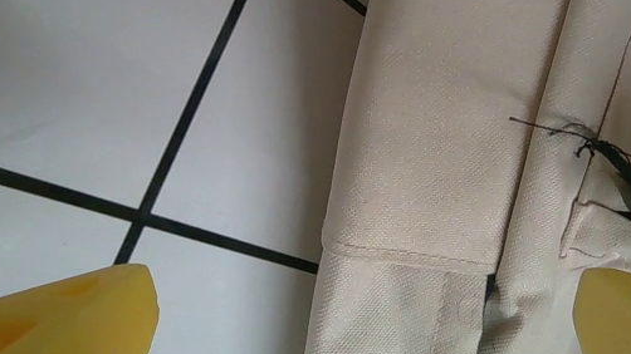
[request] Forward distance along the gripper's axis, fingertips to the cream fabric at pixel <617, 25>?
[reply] 9.3 centimeters
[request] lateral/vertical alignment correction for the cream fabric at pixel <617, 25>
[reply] right 8.5 centimeters, up 2.4 centimeters
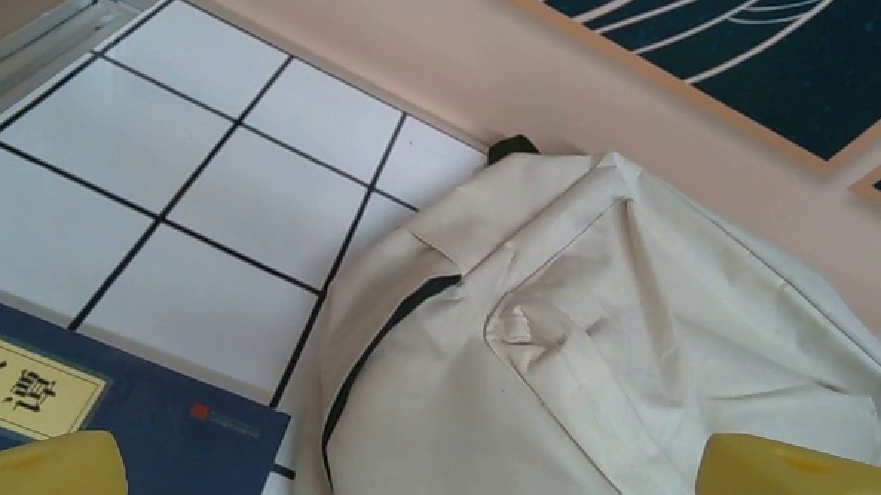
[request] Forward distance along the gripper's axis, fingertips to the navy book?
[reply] 11.7 centimeters
